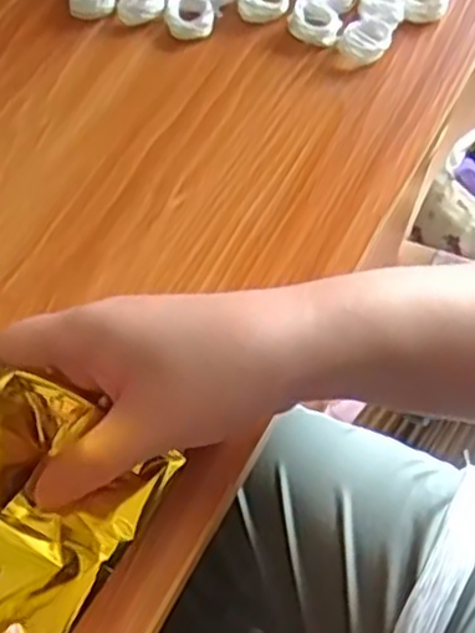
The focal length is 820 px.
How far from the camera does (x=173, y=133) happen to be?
45.6 centimetres

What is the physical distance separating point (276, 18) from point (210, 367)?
0.912 feet

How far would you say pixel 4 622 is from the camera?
0.990ft

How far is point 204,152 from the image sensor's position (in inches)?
17.69

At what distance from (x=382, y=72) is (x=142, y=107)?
13.8 centimetres

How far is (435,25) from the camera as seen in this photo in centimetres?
51.1

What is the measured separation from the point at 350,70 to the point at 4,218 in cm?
21.0

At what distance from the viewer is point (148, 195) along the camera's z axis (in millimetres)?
431

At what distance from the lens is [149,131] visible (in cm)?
45.5

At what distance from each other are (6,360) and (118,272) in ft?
0.343

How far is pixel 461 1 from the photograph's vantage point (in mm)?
532

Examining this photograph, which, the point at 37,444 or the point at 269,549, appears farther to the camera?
the point at 269,549

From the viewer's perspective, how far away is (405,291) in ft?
1.067

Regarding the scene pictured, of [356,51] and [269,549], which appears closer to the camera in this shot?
[356,51]

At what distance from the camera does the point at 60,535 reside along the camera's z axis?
12.53 inches

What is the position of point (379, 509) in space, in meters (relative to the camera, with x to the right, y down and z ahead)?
(0.101, 0.137, 0.578)

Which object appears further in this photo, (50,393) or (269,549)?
(269,549)

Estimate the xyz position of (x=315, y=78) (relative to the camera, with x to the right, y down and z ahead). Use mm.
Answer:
(44, -134, 481)

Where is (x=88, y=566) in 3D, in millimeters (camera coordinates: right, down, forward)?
(-58, 98, 315)

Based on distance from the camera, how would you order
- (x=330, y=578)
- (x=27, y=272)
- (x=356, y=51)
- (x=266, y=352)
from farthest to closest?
(x=330, y=578)
(x=356, y=51)
(x=27, y=272)
(x=266, y=352)

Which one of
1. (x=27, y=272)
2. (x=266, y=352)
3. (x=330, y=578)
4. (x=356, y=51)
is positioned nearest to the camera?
(x=266, y=352)

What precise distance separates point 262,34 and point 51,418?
28.4 cm
